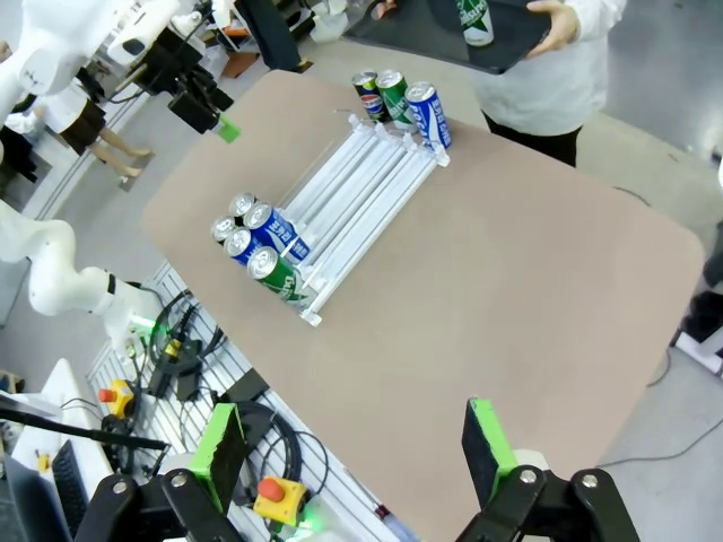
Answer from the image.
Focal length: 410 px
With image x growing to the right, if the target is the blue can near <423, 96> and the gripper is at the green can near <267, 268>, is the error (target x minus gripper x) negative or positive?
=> Positive.
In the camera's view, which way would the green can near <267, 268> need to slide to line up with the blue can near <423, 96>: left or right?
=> Right.
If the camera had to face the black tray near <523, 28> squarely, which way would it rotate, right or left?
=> Right.
